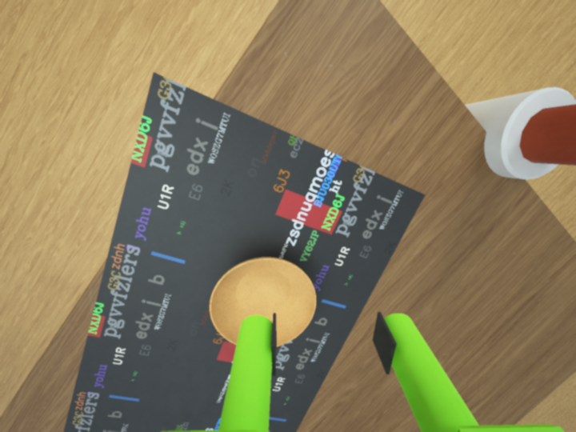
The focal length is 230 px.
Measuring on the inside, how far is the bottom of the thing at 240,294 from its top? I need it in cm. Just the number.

2.4

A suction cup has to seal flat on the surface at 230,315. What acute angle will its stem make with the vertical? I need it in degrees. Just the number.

38

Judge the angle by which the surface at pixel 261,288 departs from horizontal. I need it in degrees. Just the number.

0

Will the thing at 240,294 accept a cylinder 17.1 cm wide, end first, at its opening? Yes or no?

no

